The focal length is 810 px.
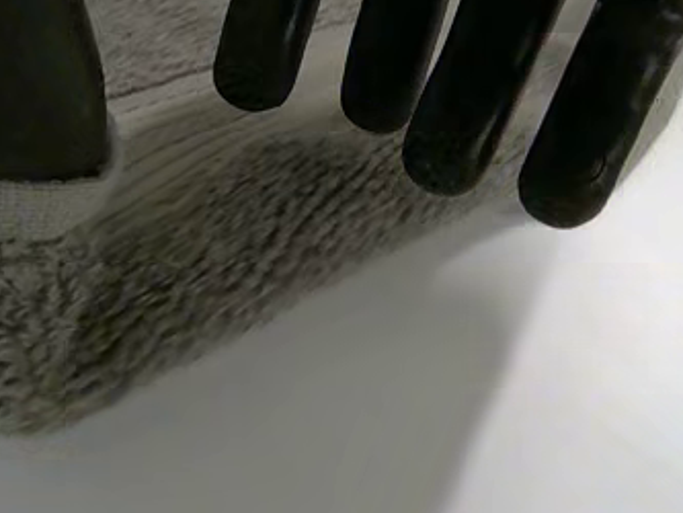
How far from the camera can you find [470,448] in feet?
0.509

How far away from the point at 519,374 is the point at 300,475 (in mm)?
58

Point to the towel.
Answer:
(85,314)

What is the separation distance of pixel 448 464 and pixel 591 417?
40mm

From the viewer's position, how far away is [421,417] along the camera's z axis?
0.155 m

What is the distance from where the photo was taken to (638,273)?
0.222m

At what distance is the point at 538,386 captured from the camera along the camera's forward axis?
0.173 m

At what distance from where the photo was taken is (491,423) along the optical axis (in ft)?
0.530

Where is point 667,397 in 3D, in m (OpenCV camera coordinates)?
(0.075, 0.032, 0.188)

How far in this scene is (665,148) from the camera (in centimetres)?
29.9

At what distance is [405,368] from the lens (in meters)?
0.162

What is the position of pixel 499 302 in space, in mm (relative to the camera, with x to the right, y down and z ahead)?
(36, 10, 185)

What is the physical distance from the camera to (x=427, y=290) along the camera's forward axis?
17.7 cm

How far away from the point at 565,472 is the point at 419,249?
0.185 feet
